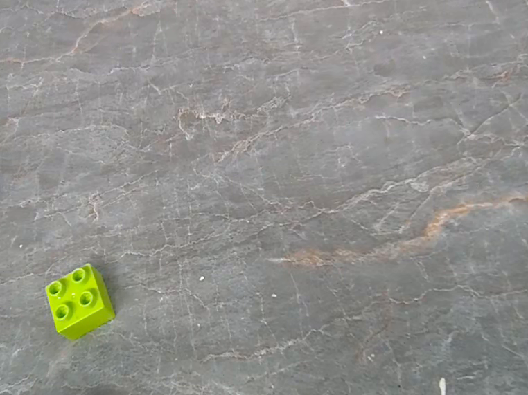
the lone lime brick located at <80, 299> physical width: 3.6 cm.
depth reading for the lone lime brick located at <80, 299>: 27.9 cm.
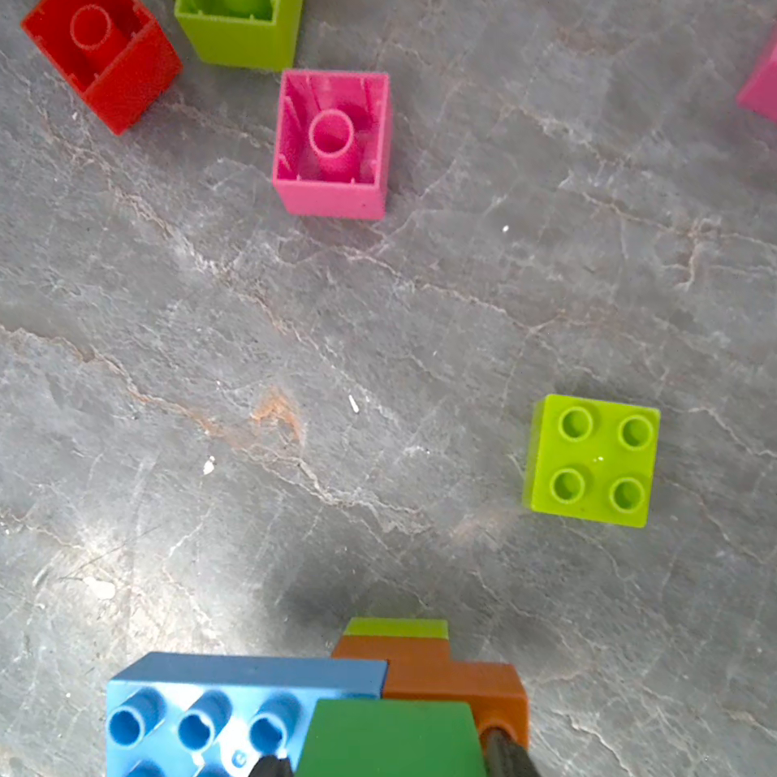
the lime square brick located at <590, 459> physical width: 3.4 cm.
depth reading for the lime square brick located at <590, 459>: 15.3 cm.
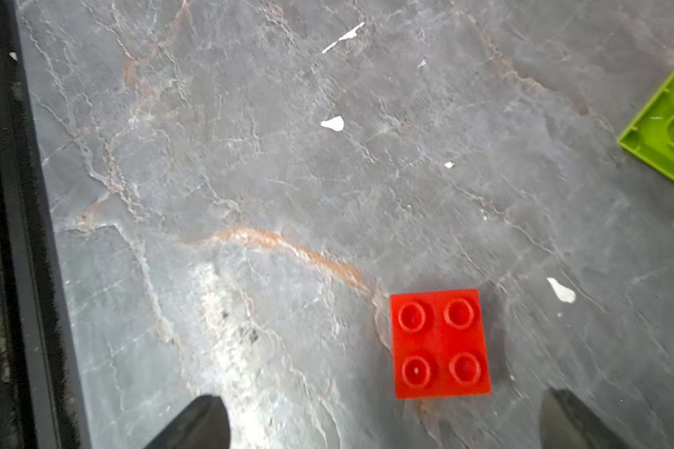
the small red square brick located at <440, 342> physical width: 3.2 cm.
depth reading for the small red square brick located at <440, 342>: 13.8 cm.
